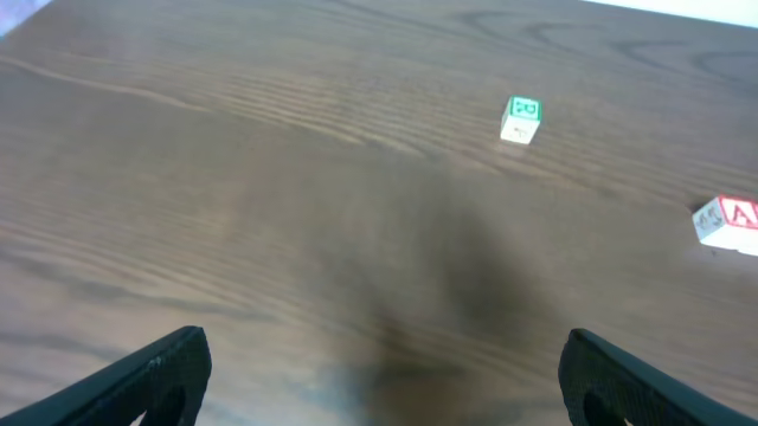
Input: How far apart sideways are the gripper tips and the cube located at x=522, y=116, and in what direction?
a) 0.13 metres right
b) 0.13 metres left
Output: a
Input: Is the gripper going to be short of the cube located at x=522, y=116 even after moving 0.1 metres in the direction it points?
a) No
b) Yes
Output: b
